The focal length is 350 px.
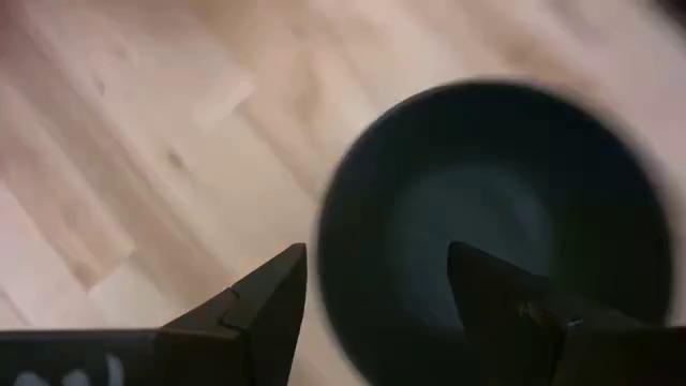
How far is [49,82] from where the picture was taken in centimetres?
24.0

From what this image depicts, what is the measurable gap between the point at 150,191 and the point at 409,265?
17.8cm

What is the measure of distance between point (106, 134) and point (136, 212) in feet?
0.192

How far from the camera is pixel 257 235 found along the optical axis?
0.226 meters

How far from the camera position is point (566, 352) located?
0.057 meters

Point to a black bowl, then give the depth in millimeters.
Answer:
(504, 214), 211 millimeters

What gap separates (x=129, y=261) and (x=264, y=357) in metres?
0.206

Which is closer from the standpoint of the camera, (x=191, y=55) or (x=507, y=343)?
(x=507, y=343)

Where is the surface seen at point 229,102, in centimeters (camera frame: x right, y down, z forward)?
(-7.6, -6.2, 23.2)

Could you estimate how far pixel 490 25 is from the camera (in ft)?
0.735

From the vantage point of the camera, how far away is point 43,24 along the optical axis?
9.56 inches

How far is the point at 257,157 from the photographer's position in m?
0.229

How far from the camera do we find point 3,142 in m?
0.239

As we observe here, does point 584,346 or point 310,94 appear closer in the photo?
point 584,346

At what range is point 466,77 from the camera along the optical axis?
22.4 centimetres

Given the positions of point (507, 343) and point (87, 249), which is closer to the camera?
point (507, 343)

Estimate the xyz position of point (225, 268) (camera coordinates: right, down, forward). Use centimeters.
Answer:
(-7.7, 4.8, 22.6)
